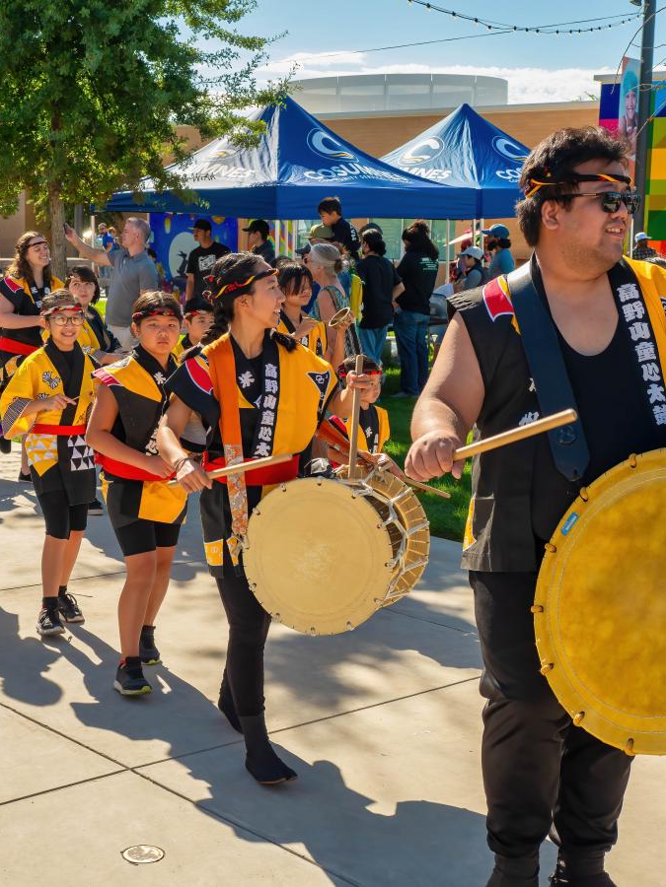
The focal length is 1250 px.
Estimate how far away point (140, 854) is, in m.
3.906
